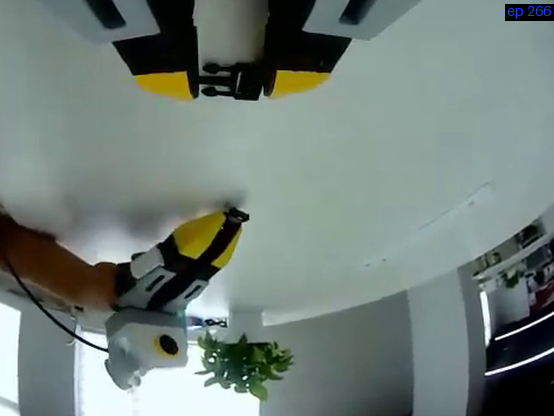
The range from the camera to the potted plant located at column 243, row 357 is 29.8 inches.
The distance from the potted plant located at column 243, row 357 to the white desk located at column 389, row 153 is 32.4 inches.
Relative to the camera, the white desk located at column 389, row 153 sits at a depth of 7.4 inches.
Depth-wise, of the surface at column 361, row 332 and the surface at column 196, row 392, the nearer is the surface at column 196, row 392.
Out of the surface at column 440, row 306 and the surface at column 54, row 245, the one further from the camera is the surface at column 440, row 306.
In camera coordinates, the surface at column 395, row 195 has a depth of 9.6 inches.
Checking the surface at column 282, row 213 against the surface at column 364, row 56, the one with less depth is the surface at column 364, row 56.
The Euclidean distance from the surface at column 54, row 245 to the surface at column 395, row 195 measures 17.2 inches.
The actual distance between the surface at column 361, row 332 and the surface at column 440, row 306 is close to 39.8 inches.
